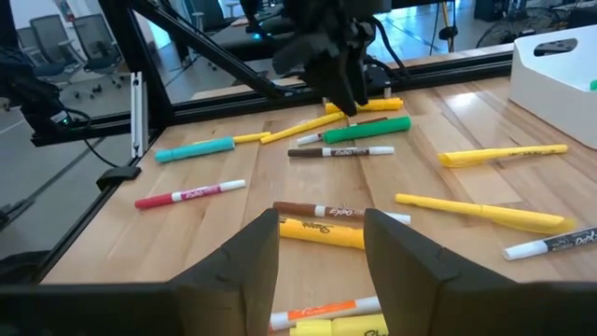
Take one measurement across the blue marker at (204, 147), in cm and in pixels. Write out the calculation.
Actual span ≈ 12.1 cm
Opposite edges: (155, 157), (233, 142)
Span in the image = √((233 − 155)² + (157 − 142)²) = 79 px
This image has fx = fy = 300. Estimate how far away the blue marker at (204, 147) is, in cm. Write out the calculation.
Depth = focal length × actual span / span in the image = 300 × 12.1 / 79 = 45.9 cm
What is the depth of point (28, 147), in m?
2.929
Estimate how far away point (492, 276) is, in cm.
6.2
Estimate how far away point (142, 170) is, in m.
0.449
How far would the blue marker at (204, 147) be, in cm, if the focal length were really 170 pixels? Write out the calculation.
Depth = focal length × actual span / span in the image = 170 × 12.1 / 79 = 26.0 cm
